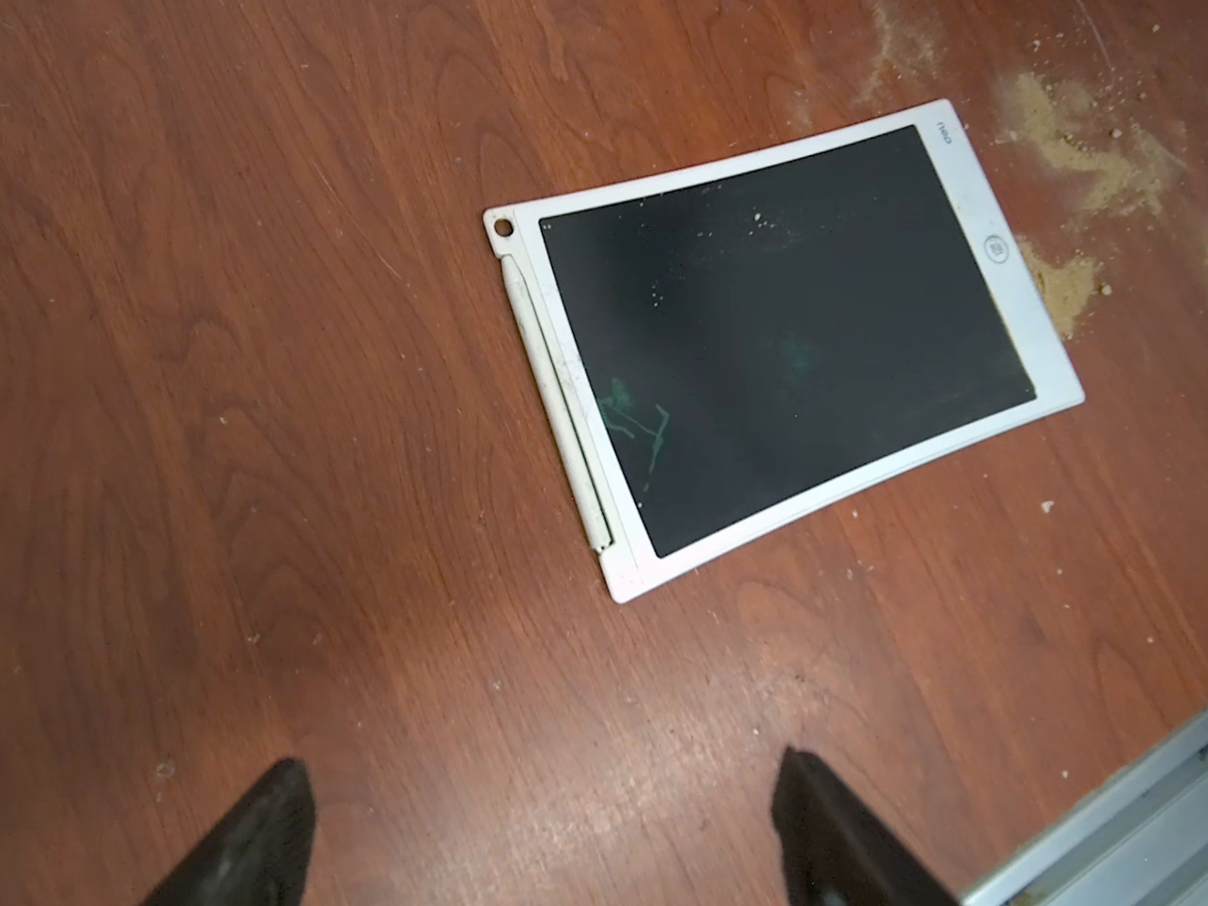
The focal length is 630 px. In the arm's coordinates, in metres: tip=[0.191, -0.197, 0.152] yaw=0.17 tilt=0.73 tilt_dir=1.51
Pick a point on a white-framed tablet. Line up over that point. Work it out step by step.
White-framed tablet: pixel (785, 347)
Where the gripper would land: (472, 665)
Offset right in the image ≈ 0.133 m
Offset up in the image ≈ 0.121 m
Image right, in the arm's axes = (cos(yaw), sin(yaw)) = (cos(0.17), sin(0.17)) = (0.986, 0.169)
Image up, in the arm's axes = (-sin(yaw), cos(yaw)) = (-0.169, 0.986)
Move = offset right × image right + offset up × image up = 0.133 × (0.986, 0.169) + 0.121 × (-0.169, 0.986) = (0.111, 0.142) m
Target = tip + move = (0.191, -0.197) + (0.111, 0.142) = (0.302, -0.055) m
Length of the move = √(0.111² + 0.142²) = 0.180 m
Lined up already (within 0.02 m)? 0.180 ≥ 0.02, so no
